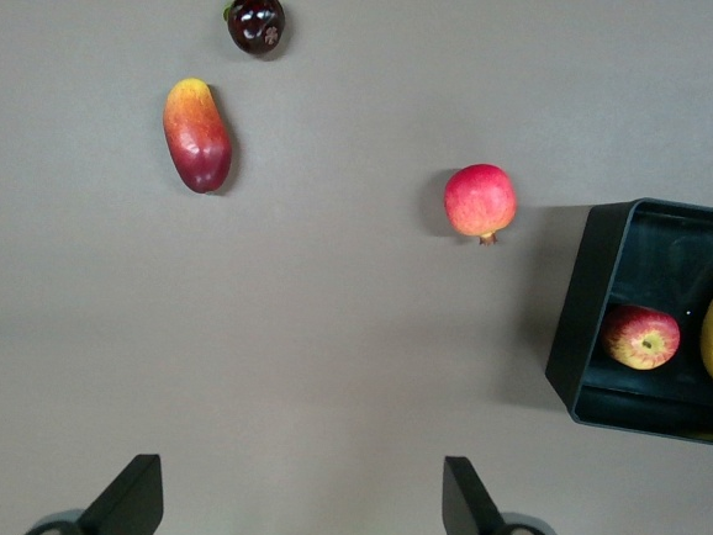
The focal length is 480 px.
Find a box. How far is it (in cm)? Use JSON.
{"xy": [650, 253], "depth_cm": 56.4}
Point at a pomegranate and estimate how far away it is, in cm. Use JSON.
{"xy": [480, 200], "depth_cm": 49.3}
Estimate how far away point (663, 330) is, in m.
0.515
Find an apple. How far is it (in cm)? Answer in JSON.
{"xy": [639, 335], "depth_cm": 51.9}
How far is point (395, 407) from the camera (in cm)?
62.7
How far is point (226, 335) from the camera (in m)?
0.617
